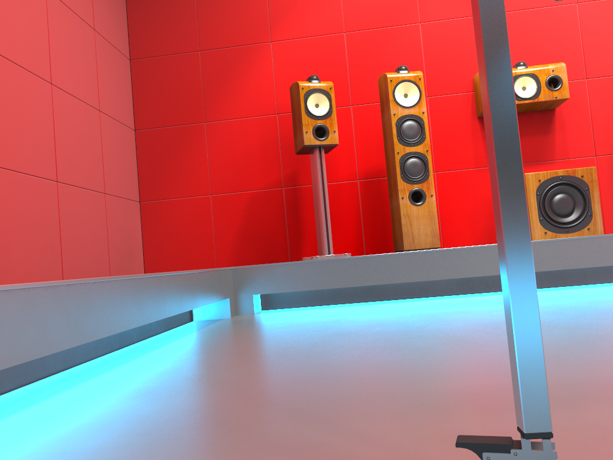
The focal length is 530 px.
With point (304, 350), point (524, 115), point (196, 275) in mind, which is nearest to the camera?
point (304, 350)

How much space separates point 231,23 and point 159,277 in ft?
8.06

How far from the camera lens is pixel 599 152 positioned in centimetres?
336

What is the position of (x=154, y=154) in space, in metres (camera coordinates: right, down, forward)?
(-1.05, -0.52, 3.65)

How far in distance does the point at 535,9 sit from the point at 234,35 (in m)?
1.99

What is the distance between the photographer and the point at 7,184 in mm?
2267

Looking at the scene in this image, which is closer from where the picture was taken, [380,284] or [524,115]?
[380,284]

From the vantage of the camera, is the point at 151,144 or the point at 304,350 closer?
the point at 304,350

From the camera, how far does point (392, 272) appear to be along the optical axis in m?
2.67

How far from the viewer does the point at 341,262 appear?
8.85 ft

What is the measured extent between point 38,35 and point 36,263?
1124mm

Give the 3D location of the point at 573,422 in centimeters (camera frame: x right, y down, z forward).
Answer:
(36, 26, 72)

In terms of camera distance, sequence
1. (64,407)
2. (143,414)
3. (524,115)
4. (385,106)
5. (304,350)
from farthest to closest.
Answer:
(524,115)
(385,106)
(304,350)
(64,407)
(143,414)

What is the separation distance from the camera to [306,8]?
3594mm

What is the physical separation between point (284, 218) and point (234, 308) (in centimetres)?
97

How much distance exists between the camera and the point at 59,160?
269 centimetres

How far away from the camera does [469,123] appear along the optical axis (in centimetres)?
345

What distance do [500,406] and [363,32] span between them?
3.16 m

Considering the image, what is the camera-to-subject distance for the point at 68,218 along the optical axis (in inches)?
107

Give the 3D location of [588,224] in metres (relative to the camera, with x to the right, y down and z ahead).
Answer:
(1.46, -0.03, 2.76)

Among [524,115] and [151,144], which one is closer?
[524,115]

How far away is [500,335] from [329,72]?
252 cm

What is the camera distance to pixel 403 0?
11.6ft
